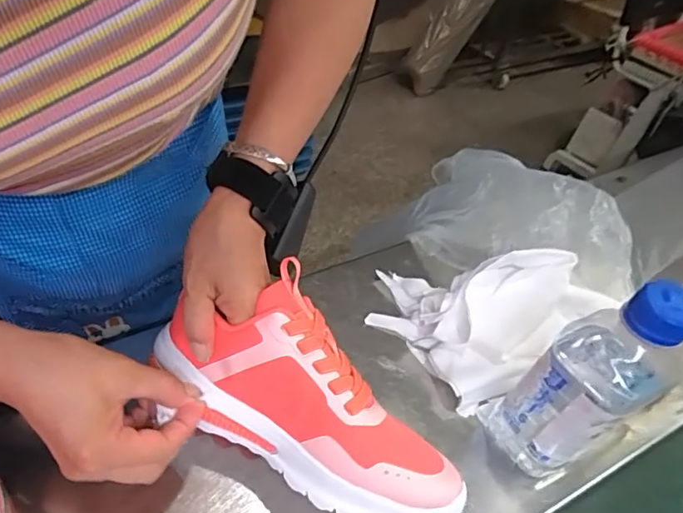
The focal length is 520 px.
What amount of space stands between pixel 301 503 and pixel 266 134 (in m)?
0.257

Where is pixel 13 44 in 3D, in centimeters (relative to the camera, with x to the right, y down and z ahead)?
(-12.6, -8.1, 18.8)

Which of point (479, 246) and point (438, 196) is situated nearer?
point (479, 246)

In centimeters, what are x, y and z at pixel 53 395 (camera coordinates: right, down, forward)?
(-15.4, 7.4, 25.0)

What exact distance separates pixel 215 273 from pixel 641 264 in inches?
14.05

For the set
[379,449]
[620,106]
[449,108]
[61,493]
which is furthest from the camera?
[449,108]

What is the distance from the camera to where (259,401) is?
0.309m

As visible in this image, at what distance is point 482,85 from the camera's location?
8.141ft

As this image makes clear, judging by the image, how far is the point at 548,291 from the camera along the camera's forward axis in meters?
0.441

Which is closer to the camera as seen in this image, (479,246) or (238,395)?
(238,395)

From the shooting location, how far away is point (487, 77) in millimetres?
2475

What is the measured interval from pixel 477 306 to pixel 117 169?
28.9cm

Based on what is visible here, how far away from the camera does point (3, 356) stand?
9.73 inches

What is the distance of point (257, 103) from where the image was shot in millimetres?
343

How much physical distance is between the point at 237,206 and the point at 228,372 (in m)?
0.105

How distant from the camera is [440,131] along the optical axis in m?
2.271

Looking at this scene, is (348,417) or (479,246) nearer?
(348,417)

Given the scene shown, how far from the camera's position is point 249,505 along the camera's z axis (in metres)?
0.326

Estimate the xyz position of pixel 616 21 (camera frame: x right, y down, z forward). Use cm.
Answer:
(114.8, -99.7, 256.9)

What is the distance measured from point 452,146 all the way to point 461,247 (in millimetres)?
1814

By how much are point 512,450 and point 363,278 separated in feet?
0.660

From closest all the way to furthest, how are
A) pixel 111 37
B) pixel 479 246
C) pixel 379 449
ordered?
pixel 111 37 < pixel 379 449 < pixel 479 246

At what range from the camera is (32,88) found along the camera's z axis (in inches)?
7.88
